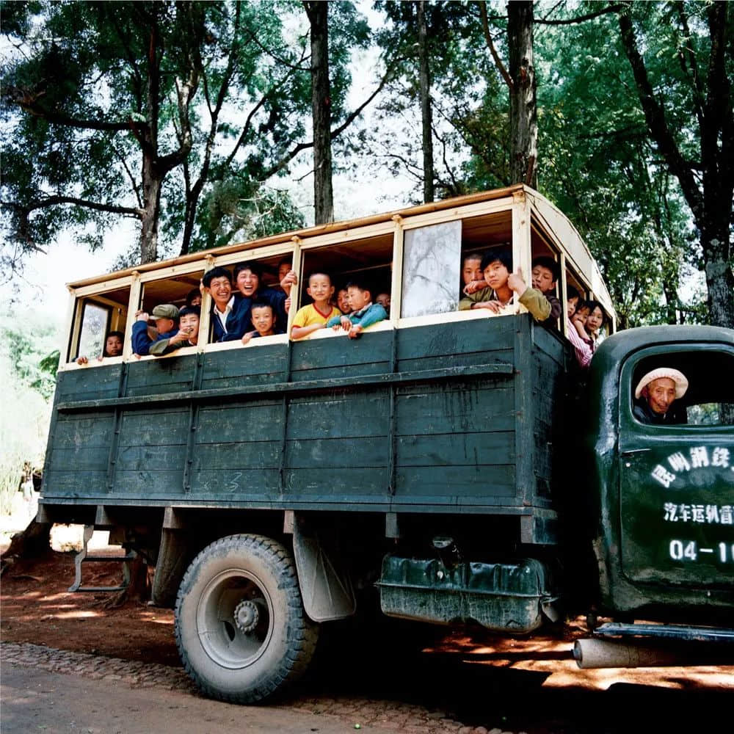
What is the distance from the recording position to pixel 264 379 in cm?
516

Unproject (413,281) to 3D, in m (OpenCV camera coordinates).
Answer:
(0.32, -0.59, 4.71)

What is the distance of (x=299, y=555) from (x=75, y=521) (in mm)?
2763

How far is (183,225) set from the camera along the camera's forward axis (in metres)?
14.9

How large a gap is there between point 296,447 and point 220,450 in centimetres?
72

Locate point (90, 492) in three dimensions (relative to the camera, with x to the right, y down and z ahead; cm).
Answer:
(-239, 108, 591)

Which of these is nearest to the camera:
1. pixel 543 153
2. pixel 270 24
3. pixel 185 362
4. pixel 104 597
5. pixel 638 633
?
pixel 638 633

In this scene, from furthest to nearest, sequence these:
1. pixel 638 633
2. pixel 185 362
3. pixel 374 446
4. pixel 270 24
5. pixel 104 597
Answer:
pixel 270 24 > pixel 104 597 > pixel 185 362 > pixel 374 446 > pixel 638 633

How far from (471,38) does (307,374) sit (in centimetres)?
1116

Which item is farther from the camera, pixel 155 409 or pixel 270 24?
pixel 270 24

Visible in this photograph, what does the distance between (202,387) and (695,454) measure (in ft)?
11.7

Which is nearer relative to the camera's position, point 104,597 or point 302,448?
point 302,448

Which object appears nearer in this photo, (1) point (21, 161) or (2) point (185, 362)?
(2) point (185, 362)

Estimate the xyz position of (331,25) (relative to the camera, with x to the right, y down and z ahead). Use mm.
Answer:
(-741, -7111, 14258)

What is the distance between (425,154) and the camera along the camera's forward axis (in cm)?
1218

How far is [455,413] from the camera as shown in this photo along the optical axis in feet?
14.0

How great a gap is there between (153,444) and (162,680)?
183 cm

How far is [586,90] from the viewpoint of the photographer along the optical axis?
1487 centimetres

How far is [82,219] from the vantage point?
13695 millimetres

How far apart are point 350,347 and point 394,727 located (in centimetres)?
243

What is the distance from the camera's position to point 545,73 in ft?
52.6

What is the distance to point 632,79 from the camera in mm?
14398

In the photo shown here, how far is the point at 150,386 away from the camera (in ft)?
19.0
